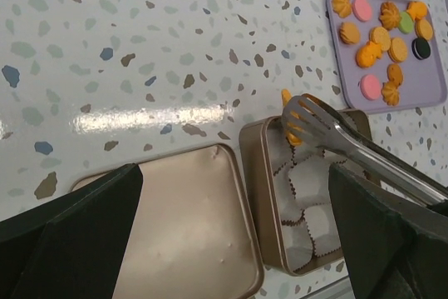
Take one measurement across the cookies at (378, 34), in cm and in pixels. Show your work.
True size ≈ 4.4 cm
Endpoints: (373, 28), (389, 46)
Size in pixels = √((389 − 373)² + (46 − 28)²) = 24 px
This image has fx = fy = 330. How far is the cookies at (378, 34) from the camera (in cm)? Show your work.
Depth = focal length × true size / size in pixels = 330 × 4.4 / 24 = 60.5 cm
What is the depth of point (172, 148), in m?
0.368
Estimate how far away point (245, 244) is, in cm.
39.2
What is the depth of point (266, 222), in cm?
37.5
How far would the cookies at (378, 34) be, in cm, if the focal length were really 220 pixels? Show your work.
Depth = focal length × true size / size in pixels = 220 × 4.4 / 24 = 40.3 cm
